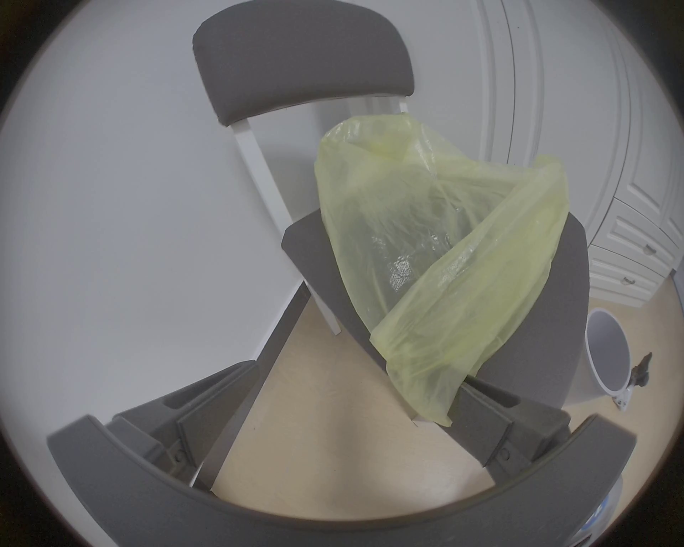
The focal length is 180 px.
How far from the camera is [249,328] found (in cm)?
49.5

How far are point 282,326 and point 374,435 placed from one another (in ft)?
1.488

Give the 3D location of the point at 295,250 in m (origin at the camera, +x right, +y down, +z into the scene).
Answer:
(-0.068, -0.034, 0.264)

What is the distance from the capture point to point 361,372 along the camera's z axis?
1.683ft

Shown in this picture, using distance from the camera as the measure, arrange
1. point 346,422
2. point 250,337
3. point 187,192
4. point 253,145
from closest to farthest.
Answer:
point 253,145 < point 187,192 < point 346,422 < point 250,337

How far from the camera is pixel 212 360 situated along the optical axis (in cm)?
38.2

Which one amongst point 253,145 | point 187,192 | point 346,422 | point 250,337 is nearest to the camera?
point 253,145

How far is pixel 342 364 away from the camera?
0.541 m

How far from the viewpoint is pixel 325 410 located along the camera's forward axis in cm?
45.6

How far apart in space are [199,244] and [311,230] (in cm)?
27.0

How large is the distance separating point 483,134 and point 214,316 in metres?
0.779

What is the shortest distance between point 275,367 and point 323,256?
53.3cm

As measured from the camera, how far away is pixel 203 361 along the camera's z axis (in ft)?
1.176

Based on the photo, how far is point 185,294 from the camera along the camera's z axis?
1.055 ft

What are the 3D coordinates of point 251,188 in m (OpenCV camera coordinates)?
(-0.234, -0.221, 0.421)

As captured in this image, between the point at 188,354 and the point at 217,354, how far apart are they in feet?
0.274

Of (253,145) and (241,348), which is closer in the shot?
(253,145)

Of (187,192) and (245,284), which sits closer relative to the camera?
(187,192)

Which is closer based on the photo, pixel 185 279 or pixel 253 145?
pixel 253 145

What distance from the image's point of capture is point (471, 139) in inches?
12.56

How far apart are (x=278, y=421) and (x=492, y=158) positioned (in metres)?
0.933

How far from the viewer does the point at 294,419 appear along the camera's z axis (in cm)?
45.0

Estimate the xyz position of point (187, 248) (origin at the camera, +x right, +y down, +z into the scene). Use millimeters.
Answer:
(-321, -53, 312)
